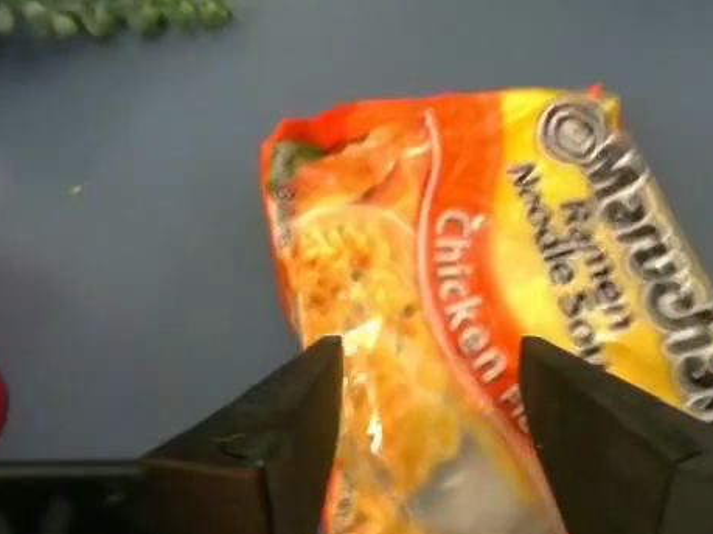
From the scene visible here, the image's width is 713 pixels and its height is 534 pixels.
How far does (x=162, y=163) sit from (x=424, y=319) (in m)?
0.12

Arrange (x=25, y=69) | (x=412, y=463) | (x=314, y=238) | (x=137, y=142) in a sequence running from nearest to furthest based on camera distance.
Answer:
(x=412, y=463) < (x=314, y=238) < (x=137, y=142) < (x=25, y=69)

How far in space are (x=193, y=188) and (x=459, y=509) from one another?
0.14m

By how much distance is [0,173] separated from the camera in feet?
0.66

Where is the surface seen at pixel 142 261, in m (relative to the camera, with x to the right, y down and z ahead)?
(-0.075, -0.002, 0.180)

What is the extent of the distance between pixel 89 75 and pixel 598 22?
204mm

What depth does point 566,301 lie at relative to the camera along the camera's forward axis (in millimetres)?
122

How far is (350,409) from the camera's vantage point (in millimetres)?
124

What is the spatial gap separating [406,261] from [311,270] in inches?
1.04

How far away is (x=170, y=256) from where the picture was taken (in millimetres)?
180

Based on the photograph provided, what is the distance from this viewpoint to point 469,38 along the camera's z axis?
19.1cm

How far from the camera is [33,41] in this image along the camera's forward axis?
0.22 m

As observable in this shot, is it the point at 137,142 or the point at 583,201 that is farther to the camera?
the point at 137,142

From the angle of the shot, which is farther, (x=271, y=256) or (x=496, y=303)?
(x=271, y=256)

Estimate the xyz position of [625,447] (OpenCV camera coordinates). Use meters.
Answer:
(0.036, 0.024, 0.065)

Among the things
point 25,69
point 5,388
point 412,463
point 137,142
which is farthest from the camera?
point 25,69

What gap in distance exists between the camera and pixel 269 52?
203mm

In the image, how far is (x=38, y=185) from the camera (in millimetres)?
198

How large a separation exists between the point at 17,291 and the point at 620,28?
0.24 metres

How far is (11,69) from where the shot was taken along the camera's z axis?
219mm

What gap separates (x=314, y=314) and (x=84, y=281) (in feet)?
0.32

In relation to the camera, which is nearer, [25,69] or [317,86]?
[317,86]

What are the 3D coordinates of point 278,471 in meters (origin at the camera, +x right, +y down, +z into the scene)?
(-0.010, 0.026, 0.064)
